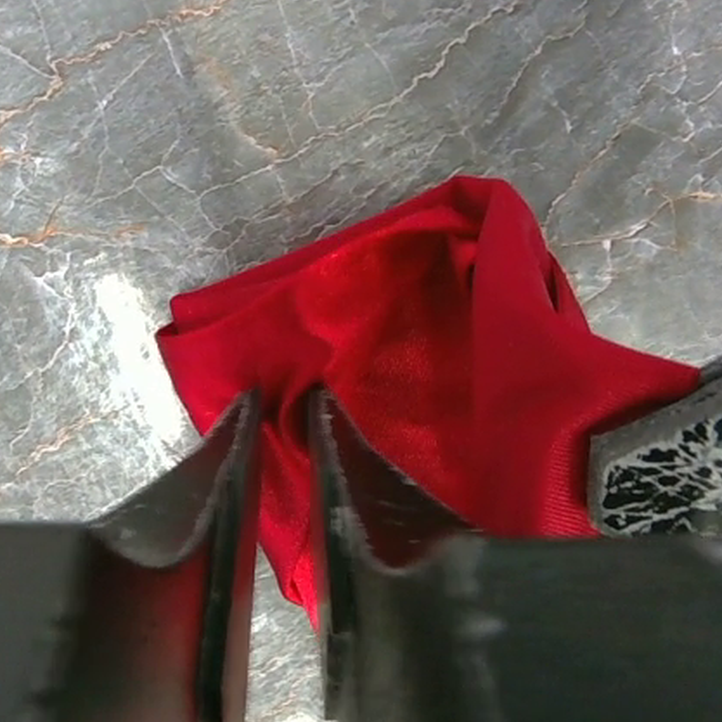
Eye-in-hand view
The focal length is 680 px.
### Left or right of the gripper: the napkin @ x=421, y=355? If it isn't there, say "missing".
Right.

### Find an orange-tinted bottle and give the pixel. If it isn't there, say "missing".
missing

